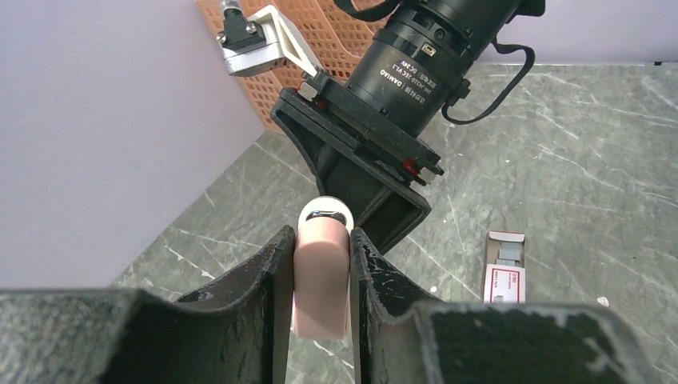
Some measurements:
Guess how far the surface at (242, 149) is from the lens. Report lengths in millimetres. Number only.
728

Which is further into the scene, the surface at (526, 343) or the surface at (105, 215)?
surface at (105, 215)

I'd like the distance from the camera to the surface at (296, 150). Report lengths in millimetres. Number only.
671

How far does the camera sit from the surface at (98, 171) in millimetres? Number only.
533

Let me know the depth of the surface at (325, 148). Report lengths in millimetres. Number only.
191

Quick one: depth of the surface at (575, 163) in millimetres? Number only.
447

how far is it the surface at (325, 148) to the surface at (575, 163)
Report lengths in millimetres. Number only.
407

